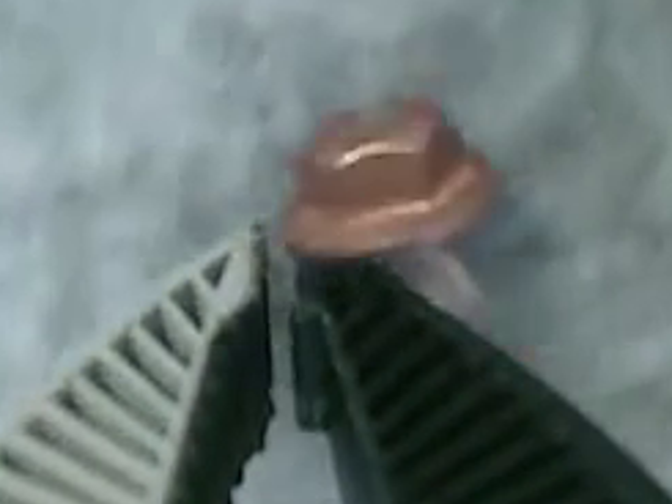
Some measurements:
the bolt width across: 2 centimetres
